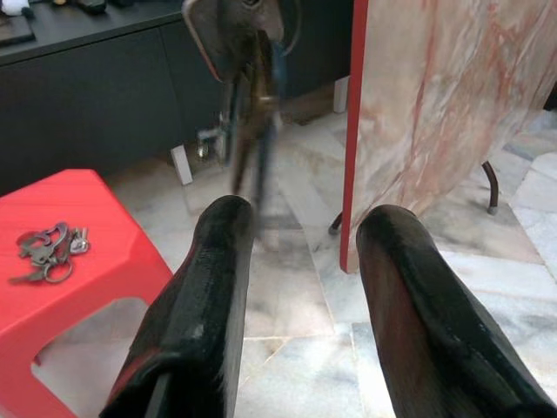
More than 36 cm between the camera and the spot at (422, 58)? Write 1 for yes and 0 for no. 1
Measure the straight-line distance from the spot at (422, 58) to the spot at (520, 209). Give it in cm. ~83.1 cm
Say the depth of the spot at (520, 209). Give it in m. ~1.058 m
